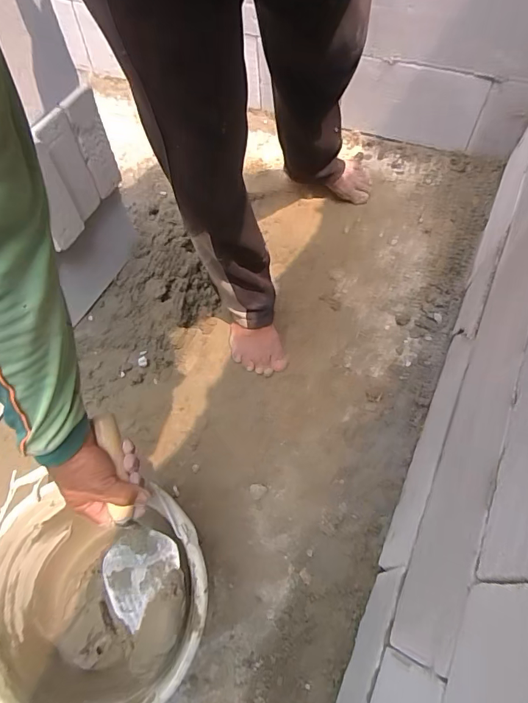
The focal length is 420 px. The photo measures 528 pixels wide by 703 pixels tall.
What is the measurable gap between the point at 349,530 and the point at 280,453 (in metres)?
0.179

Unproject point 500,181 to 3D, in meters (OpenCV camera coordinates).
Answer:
(0.580, -0.417, 1.040)

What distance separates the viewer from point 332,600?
0.686 meters

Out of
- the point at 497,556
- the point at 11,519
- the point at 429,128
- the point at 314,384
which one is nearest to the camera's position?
the point at 497,556

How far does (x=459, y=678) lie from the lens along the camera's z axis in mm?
297

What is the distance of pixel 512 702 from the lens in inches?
9.08

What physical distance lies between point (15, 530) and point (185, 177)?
0.528 m

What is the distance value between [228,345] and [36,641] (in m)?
0.588

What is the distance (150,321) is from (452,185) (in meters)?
0.824

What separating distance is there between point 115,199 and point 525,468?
0.876m

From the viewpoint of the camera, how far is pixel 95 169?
0.802 metres

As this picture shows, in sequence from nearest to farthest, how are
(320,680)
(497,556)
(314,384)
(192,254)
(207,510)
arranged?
1. (497,556)
2. (320,680)
3. (207,510)
4. (314,384)
5. (192,254)

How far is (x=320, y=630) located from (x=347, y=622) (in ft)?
0.144

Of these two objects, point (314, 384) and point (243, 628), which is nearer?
point (243, 628)

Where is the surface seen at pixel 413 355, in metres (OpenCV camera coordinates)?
(0.312, 0.008, 0.886)

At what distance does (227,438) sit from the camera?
83.5 cm

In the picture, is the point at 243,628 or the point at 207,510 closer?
the point at 243,628

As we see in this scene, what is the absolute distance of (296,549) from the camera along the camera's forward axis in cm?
73.3

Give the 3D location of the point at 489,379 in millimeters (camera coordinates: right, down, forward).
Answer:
(265, 33, 499)

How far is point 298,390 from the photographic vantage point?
34.29 inches

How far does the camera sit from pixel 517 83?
3.061ft

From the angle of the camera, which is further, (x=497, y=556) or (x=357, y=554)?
(x=357, y=554)

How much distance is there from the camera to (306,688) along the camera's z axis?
0.637m
